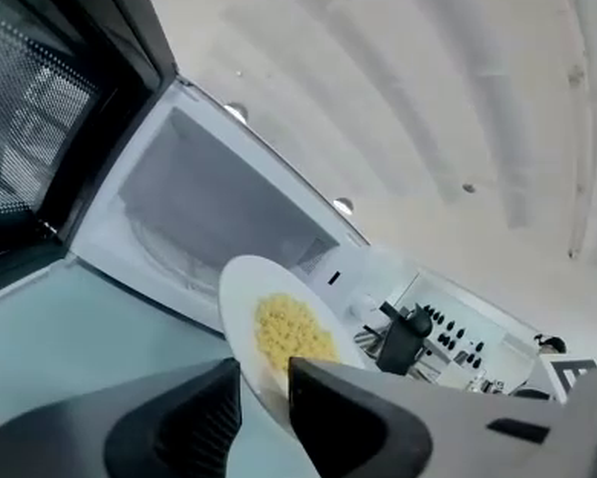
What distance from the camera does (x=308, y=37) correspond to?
9.616ft

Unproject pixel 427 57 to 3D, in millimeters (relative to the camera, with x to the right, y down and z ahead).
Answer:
(1664, -2225, 2323)

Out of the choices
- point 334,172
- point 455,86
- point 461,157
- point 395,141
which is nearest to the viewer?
point 455,86

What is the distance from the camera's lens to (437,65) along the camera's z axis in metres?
2.343

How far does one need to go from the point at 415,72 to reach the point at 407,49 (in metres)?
0.344

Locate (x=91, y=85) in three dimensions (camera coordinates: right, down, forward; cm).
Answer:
(-14.0, -11.2, 10.6)

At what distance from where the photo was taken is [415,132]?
3.634 meters

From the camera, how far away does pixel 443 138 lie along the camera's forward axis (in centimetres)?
335.5

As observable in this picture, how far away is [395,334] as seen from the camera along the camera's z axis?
4.882ft

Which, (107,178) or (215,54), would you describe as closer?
(107,178)

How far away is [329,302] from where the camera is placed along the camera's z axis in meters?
0.351

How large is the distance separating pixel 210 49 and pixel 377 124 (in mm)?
3567

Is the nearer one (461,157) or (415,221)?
(461,157)

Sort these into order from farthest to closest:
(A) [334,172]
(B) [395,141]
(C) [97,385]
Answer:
(A) [334,172] → (B) [395,141] → (C) [97,385]

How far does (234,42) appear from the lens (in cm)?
345.4

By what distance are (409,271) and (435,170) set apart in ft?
8.296

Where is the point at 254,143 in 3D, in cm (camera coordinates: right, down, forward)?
(-4.8, -11.0, 25.1)

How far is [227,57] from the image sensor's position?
386.5cm

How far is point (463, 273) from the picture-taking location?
411.3cm

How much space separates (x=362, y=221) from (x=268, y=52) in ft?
14.801

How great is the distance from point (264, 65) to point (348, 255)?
486.0 centimetres

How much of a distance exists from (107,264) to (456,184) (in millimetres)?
5077

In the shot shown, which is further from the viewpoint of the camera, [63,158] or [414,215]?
[414,215]
